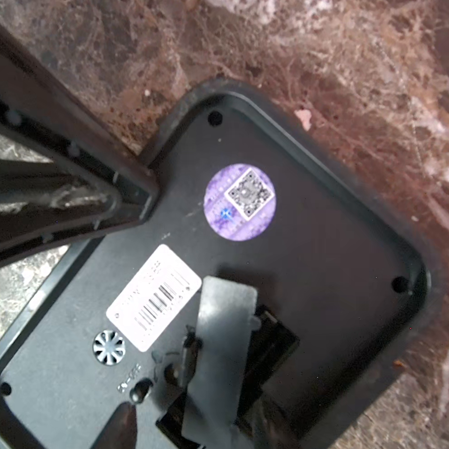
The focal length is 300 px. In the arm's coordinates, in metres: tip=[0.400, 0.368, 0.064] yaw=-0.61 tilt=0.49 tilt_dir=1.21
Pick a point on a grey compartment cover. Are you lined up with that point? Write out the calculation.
Grey compartment cover: at (224, 339)
Spot straight below the gripper: (196, 406)
Error right in the picture ≈ 0.010 m
Error up in the picture ≈ 0.023 m
Picture right, in the arm's axes = (cos(yaw), sin(yaw)) = (cos(-0.61), sin(-0.61)) = (0.820, -0.573)
Picture up, in the arm's axes = (-sin(yaw), cos(yaw)) = (0.573, 0.820)
Move = error right × picture right + error up × picture up = 0.010 × (0.820, -0.573) + 0.023 × (0.573, 0.820) = (0.021, 0.013) m
Target = tip + move = (0.400, 0.368) + (0.021, 0.013) = (0.421, 0.381) m
Length of the move = √(0.021² + 0.013²) = 0.025 m
Lined up (within 0.02 m)? 0.025 ≥ 0.02, so no
